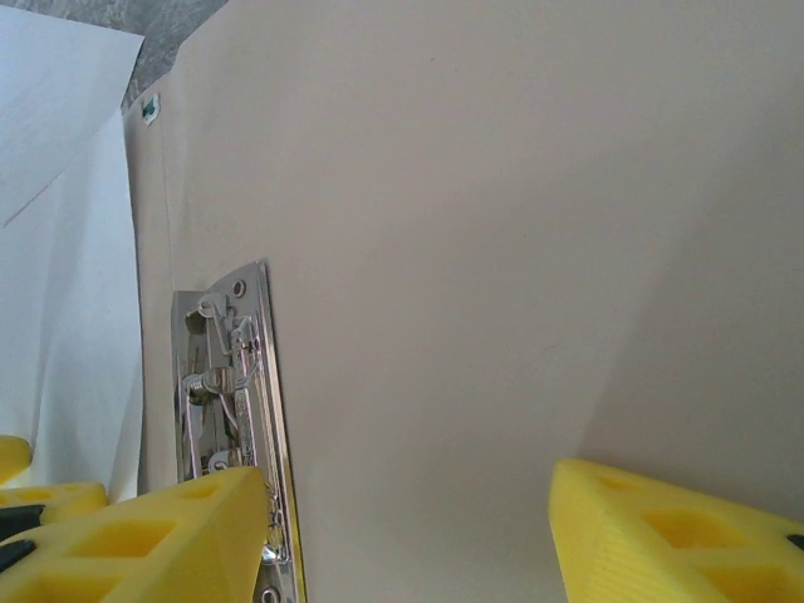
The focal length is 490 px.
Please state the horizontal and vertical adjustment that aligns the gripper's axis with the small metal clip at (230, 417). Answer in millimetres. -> left by 54 mm and down by 24 mm
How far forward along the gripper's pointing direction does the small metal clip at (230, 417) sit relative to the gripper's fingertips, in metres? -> 0.051 m
